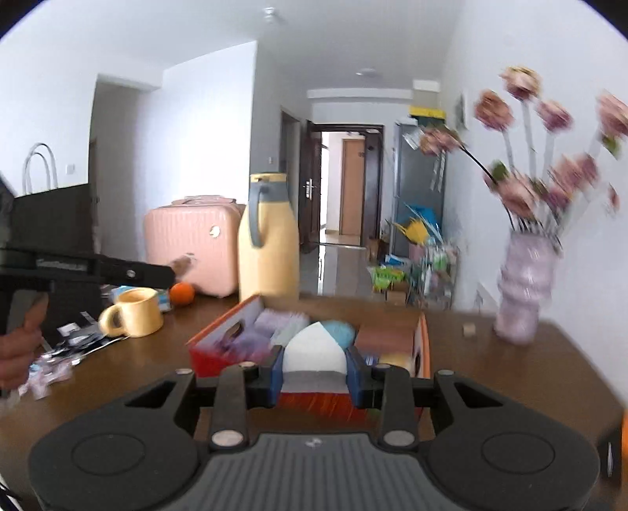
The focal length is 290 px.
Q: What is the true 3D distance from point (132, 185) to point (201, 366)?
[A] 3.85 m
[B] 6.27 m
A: A
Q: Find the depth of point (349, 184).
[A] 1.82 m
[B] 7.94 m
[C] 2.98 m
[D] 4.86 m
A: D
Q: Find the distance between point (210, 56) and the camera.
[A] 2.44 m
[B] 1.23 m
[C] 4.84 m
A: A
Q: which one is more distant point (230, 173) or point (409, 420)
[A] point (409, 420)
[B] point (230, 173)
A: B
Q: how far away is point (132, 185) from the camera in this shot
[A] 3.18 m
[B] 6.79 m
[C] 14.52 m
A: A
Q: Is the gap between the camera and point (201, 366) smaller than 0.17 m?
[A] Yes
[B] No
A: B
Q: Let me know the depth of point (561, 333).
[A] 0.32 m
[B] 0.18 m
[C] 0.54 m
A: C
